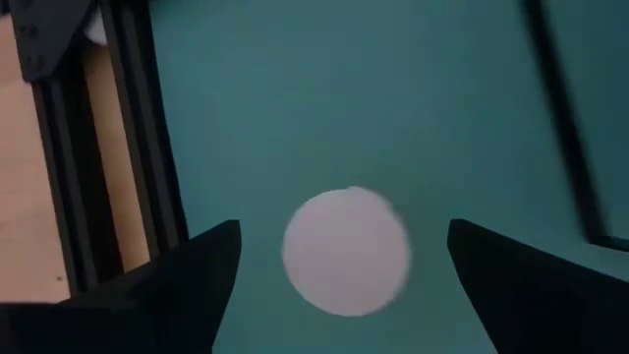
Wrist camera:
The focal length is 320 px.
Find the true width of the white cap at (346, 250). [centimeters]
I'd estimate 4.3 cm.
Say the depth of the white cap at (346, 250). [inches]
Depth: 4.2 in.
